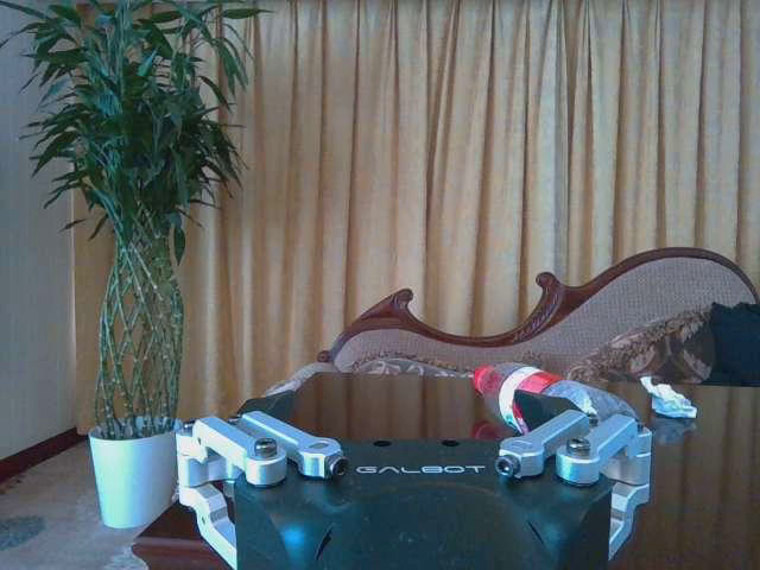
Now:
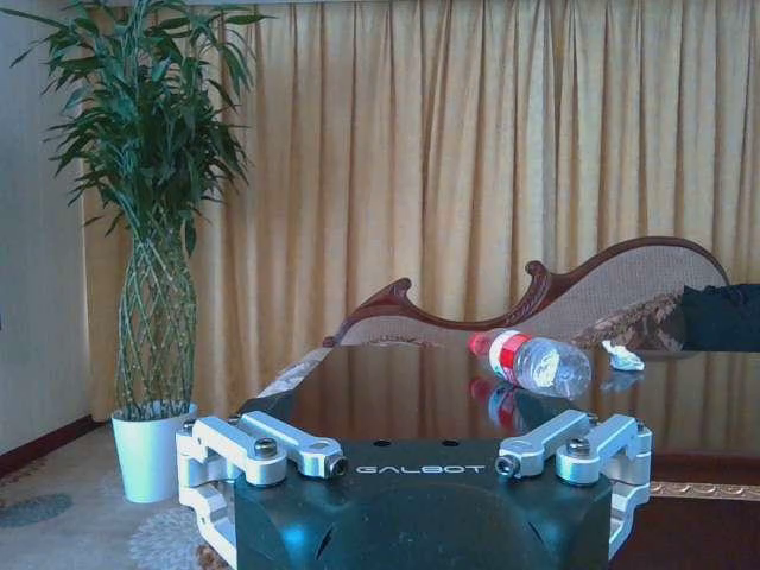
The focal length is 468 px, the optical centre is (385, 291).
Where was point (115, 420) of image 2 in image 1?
[92, 439]
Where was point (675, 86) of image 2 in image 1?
[696, 88]
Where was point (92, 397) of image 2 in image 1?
[77, 408]
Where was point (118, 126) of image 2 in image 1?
[100, 123]
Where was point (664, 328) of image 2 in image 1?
[689, 348]
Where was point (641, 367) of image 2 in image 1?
[693, 413]
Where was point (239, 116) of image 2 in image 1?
[233, 116]
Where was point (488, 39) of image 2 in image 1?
[498, 39]
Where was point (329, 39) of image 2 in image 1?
[331, 38]
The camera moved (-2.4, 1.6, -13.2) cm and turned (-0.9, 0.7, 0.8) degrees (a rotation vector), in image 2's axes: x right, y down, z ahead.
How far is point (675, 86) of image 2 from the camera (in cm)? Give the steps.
Match in image 1: (696, 88)
Lens distortion: small
With the camera's turn undone = (696, 88) rotated by (0.9, -0.7, -0.8) degrees = (687, 77)
Shift in x = 687 - 675 = 12 px
Pixels from centre = 687 - 385 = 302 px
Depth = (focal length * move right - pixels from centre * move ahead) / shift = (468 * (-2.4) - 302 * (-13.2)) / 12 = (-1123.2 - (-3986.4)) / 12 = 2863.2 / 12 = 238.6 cm
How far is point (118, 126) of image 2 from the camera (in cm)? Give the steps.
Match in image 1: (100, 123)
Lens distortion: small
With the camera's turn undone = (100, 123) rotated by (0.9, -0.7, -0.8) degrees = (88, 117)
Shift in x = 88 - 118 = -30 px
Pixels from centre = 88 - 385 = -297 px
Depth = (focal length * move right - pixels from centre * move ahead) / shift = (468 * (-2.4) - (-297) * (-13.2)) / (-30) = (-1123.2 - 3920.4) / (-30) = -5043.6 / (-30) = 168.1 cm
